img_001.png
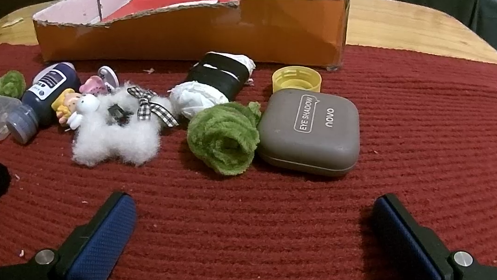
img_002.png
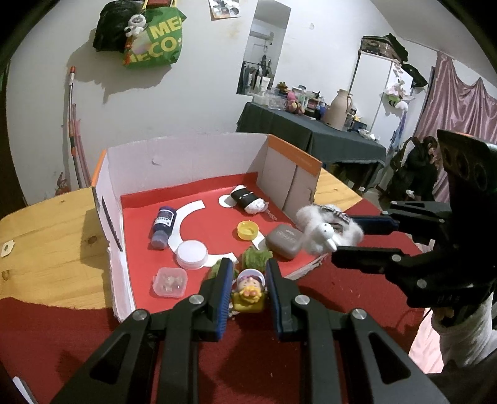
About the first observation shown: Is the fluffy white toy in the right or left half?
left
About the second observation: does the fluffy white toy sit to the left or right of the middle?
right
